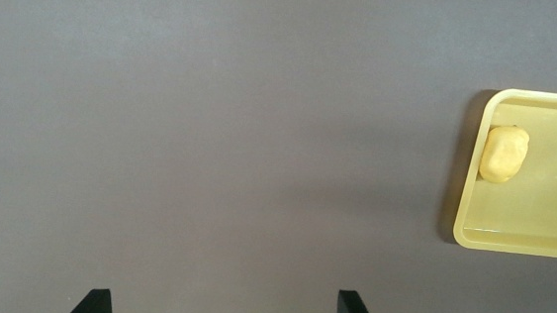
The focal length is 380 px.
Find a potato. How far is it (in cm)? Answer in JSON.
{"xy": [505, 152], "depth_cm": 58.1}
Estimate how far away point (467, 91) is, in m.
0.595
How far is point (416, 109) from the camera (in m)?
0.605
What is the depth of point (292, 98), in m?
0.609
